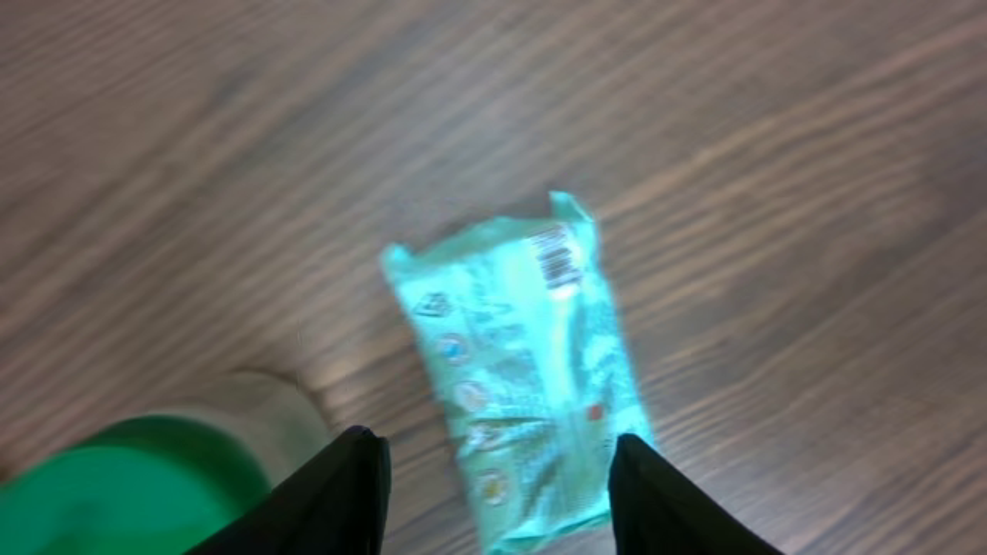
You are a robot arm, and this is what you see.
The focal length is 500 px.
Operator: How far is the printed barcode at pixel (552, 244) from where the picture was taken, in inches?
Robot: ~7.3 inches
Operator: Does aligning the hand with the printed barcode at pixel (552, 244) involve moving right? Yes or no?
Robot: yes
Operator: How far vertically does the printed barcode at pixel (552, 244) sit from the gripper's forward line, in the gripper's own frame, in inches?
Robot: up by 0.1 inches
